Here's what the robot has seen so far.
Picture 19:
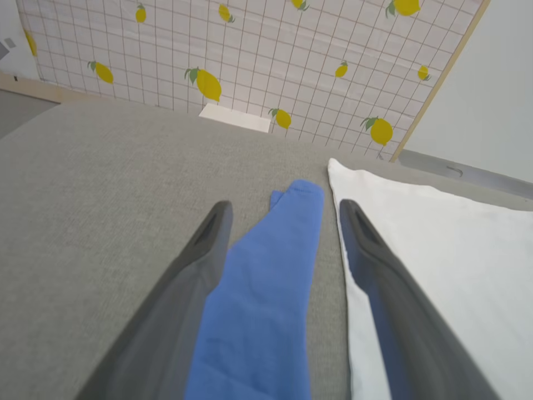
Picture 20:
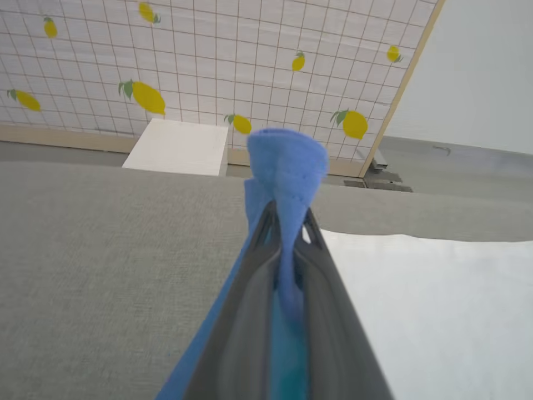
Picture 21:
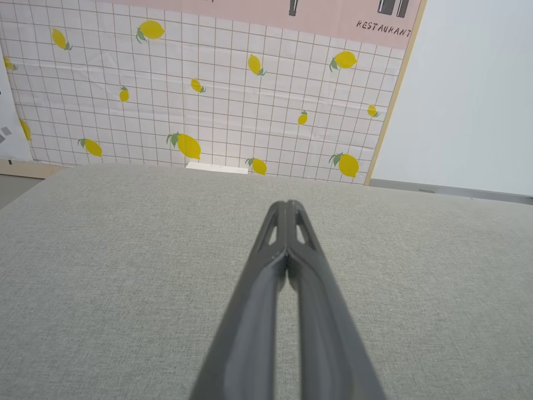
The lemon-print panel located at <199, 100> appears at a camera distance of 90.4 cm.
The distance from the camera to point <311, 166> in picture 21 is 102.8 cm.
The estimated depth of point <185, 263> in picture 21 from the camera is 29.8 cm.
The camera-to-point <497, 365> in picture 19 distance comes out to 22.3 cm.
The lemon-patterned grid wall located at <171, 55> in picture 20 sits 67.0 cm from the camera.
